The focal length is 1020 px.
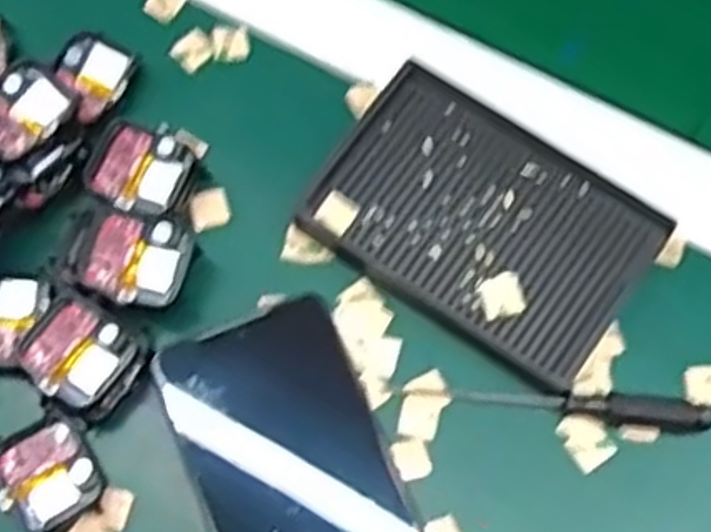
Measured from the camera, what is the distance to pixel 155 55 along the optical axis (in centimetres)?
48.1

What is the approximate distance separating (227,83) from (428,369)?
0.167 m

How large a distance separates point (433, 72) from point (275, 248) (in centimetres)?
10.4

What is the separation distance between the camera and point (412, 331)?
43.2 cm

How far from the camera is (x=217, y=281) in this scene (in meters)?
0.441

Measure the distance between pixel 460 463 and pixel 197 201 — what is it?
161 millimetres

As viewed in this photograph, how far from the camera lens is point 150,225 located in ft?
1.390

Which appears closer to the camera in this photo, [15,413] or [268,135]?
[15,413]

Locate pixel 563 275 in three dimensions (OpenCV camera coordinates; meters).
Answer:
(0.087, 0.004, 0.424)

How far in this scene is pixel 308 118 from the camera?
0.471 m

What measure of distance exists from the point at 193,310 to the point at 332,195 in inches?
3.03

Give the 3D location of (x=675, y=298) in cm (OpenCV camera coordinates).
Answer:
(13.8, 1.4, 43.7)

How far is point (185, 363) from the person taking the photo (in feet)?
1.360

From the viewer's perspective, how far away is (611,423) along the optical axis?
0.410 metres

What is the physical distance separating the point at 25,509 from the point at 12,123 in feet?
0.539

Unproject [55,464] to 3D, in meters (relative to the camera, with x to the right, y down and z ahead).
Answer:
(-0.121, 0.081, 0.406)

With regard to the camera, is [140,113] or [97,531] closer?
[97,531]

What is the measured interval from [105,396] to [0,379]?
0.050 metres

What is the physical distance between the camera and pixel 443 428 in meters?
0.417

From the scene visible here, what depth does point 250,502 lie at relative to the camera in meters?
0.394

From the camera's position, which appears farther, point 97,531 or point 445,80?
point 445,80
